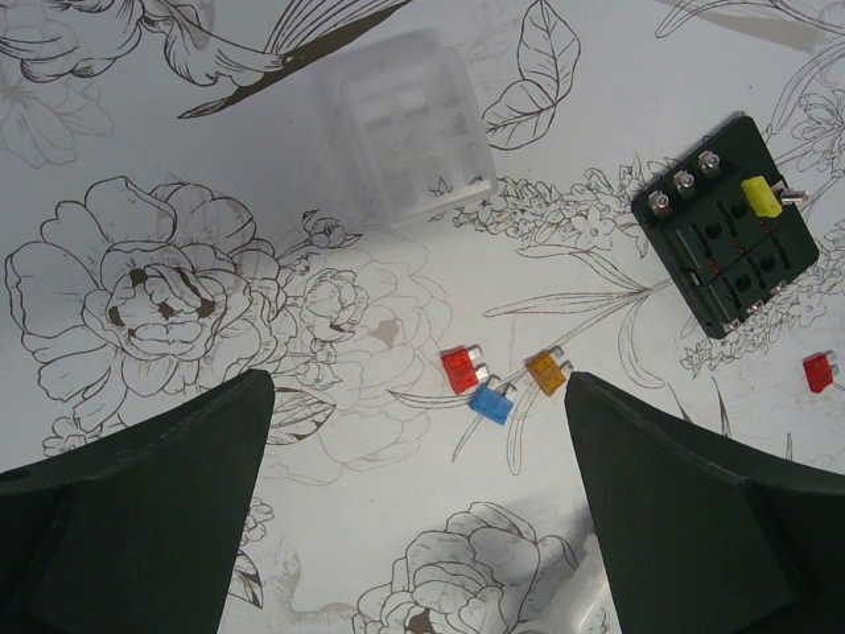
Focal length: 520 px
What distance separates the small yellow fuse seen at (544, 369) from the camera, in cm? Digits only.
24.6
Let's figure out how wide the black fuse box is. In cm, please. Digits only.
6.8
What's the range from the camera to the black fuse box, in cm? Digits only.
22.9
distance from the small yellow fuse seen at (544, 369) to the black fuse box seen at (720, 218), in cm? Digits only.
10.3
